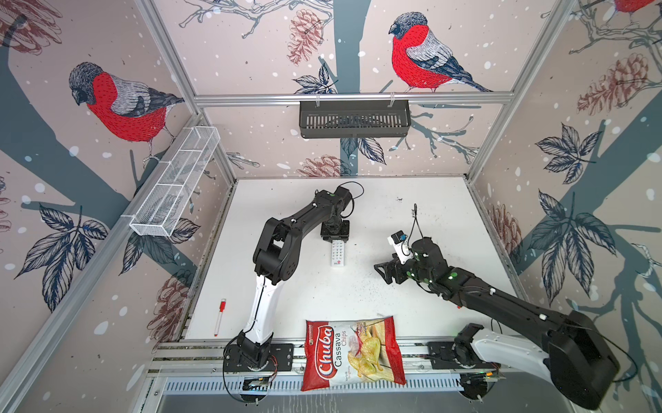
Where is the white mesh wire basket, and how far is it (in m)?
(164, 202), 0.749 m
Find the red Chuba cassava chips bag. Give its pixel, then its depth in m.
(338, 354), 0.714 m
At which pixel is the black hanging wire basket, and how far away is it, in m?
(316, 120), 0.973 m
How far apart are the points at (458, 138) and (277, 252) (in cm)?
95.2
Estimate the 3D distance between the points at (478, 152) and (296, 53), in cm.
91.0
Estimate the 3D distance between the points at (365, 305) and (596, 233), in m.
0.664
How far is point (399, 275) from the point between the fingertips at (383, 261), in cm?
10.8
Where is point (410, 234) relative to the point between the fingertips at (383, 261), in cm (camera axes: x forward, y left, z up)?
-10.2, -6.0, 10.4
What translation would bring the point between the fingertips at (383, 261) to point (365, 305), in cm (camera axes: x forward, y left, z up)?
1.1, 6.0, -15.3
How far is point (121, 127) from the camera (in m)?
0.675
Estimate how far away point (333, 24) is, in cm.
81.7
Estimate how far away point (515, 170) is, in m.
0.949
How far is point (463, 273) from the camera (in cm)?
61.5
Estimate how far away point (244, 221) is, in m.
1.096
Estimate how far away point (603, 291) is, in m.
0.625
